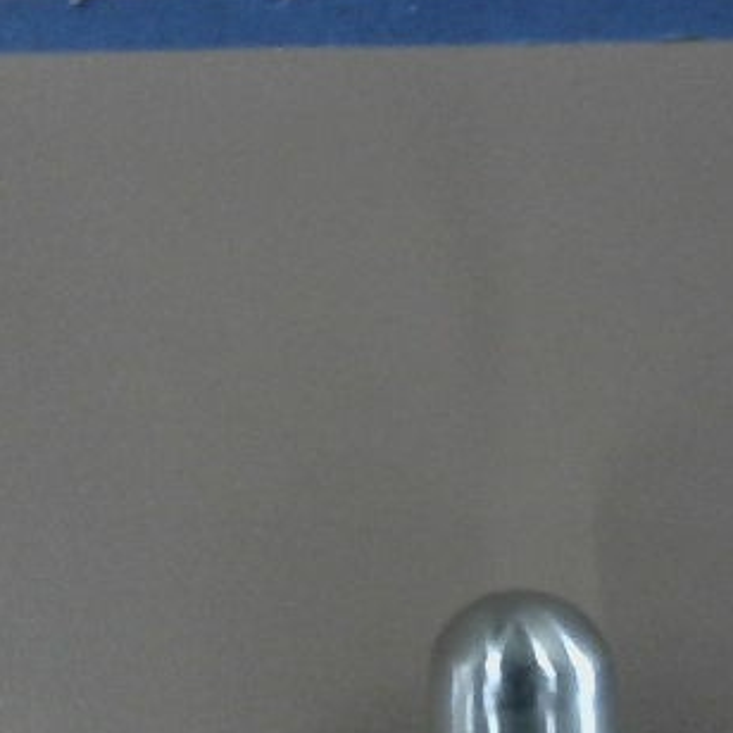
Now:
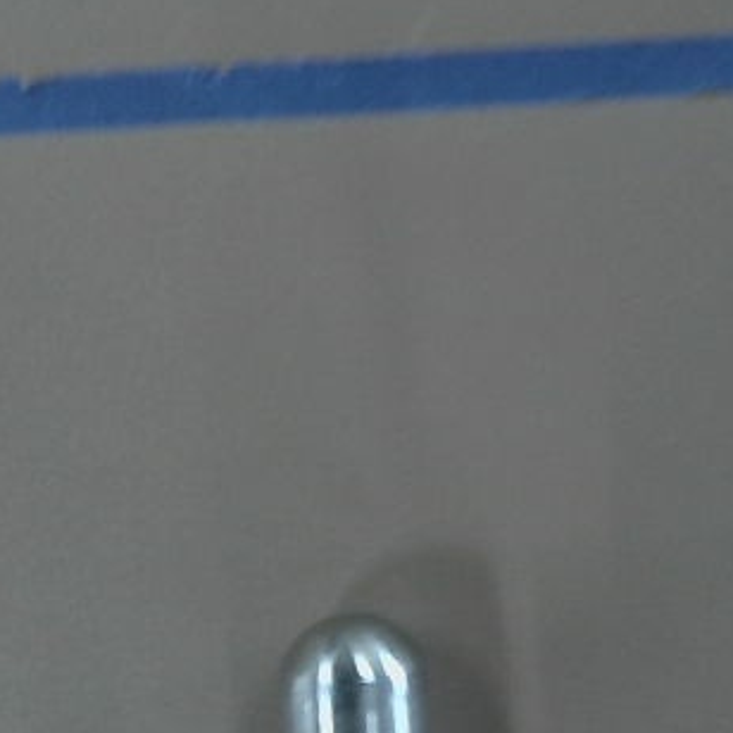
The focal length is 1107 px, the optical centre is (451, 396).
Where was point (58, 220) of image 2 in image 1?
[104, 151]
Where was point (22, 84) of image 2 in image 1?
[72, 0]
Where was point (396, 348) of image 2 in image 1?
[471, 304]
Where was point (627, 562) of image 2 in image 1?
[719, 551]
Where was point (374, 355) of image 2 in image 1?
[447, 311]
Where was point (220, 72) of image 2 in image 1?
out of view
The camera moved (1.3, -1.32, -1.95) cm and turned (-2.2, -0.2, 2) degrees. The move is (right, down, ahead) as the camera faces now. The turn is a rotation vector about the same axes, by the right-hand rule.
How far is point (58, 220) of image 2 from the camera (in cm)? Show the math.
In image 1: (104, 151)
Lens distortion: small
With the camera's turn undone = (104, 151) rotated by (2.2, 0.2, -2) degrees = (96, 119)
Disparity in y = 119 - 220 = -101 px
Pixels from centre = 119 - 396 = -277 px
Depth = (focal length * move down - pixels from centre * move ahead) / disparity = (1107 * (-1.32) - (-277) * (-1.95)) / (-101) = (-1461.24 - 540.15) / (-101) = -2001.39 / (-101) = 19.8 cm
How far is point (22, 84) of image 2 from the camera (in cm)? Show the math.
In image 1: (72, 0)
Lens distortion: small
With the camera's turn undone = (72, 0) rotated by (2.2, 0.2, -2) degrees = (56, -34)
Disparity in y = -34 - 84 = -118 px
Pixels from centre = -34 - 396 = -430 px
Depth = (focal length * move down - pixels from centre * move ahead) / disparity = (1107 * (-1.32) - (-430) * (-1.95)) / (-118) = (-1461.24 - 838.5) / (-118) = -2299.74 / (-118) = 19.5 cm
